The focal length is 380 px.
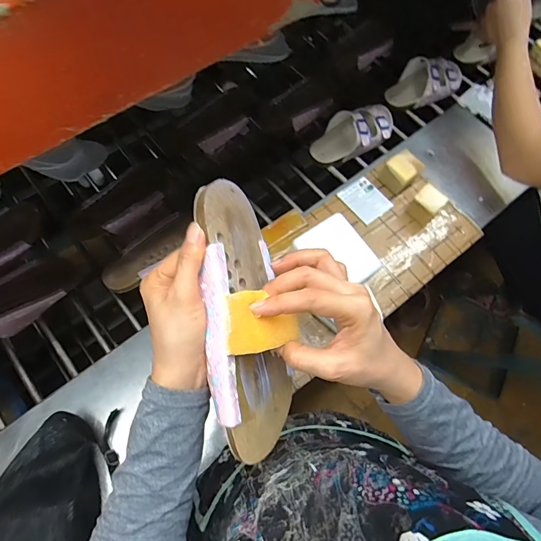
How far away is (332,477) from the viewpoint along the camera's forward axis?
0.260 meters

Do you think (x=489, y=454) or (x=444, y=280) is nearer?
(x=489, y=454)

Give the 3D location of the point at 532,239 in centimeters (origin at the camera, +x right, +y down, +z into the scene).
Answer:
(56.4, -6.5, 82.7)

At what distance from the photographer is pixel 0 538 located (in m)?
0.429

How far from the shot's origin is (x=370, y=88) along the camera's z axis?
1.025 meters

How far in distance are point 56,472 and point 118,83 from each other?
46.4 centimetres

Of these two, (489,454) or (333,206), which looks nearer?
(489,454)

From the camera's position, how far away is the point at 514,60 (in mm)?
736

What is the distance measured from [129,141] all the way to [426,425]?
0.886 metres

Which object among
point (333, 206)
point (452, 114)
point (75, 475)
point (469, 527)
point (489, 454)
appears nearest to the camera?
point (469, 527)

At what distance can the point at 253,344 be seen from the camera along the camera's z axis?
0.265 m

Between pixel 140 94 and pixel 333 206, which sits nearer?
pixel 140 94

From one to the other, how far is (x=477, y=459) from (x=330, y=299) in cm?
19.4

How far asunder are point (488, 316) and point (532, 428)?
0.422 metres

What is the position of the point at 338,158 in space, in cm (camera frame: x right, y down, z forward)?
(14.4, -23.8, 82.1)

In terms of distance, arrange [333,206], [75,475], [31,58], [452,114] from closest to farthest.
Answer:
[31,58]
[75,475]
[333,206]
[452,114]

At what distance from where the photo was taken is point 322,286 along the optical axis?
28.7 cm

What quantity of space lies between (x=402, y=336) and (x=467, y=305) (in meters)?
0.332

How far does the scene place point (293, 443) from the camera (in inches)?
14.63

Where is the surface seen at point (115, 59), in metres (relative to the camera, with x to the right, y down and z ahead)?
(-0.115, -0.156, 0.284)

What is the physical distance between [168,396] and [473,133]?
2.925 feet

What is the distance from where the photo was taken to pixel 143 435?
0.282 meters

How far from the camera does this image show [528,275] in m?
0.870
